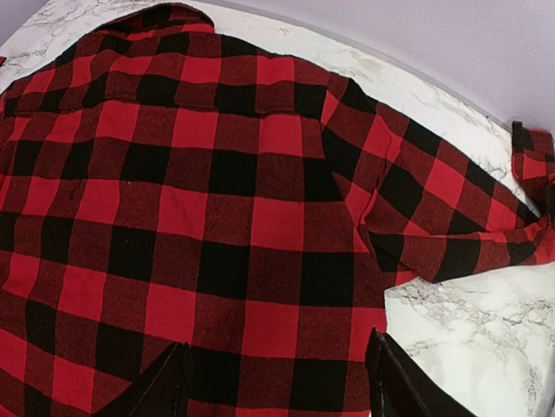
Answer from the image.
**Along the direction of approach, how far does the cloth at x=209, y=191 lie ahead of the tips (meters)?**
0.158 m.

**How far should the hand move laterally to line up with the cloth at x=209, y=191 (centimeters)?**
4.9 cm left.

